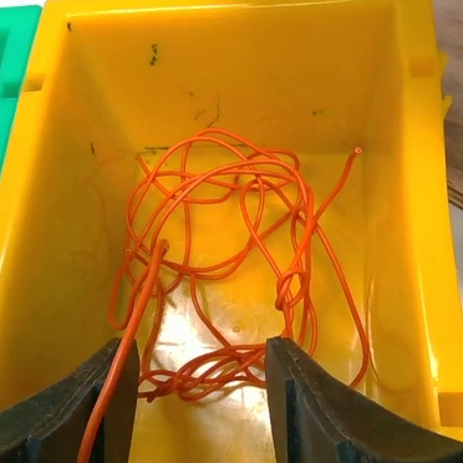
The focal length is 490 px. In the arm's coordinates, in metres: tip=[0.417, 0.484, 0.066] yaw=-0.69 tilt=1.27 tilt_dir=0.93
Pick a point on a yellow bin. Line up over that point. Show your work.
Yellow bin: at (322, 70)
Going straight down, the gripper lands at: (220, 375)
Gap right in the image ≈ 0.044 m
Gap up in the image ≈ 0.090 m
Image right, in the arm's axes = (cos(yaw), sin(yaw)) = (cos(-0.69), sin(-0.69)) = (0.771, -0.637)
Image up, in the arm's axes = (-sin(yaw), cos(yaw)) = (0.637, 0.771)
Move = gap right · image right + gap up · image up = 0.044 · (0.771, -0.637) + 0.090 · (0.637, 0.771) = (0.091, 0.041) m
Goal = tip + move = (0.417, 0.484) + (0.091, 0.041) = (0.508, 0.525) m
Length of the move = √(0.091² + 0.041²) = 0.100 m
Already lined up (within 0.02 m)? 0.100 ≥ 0.02, so no
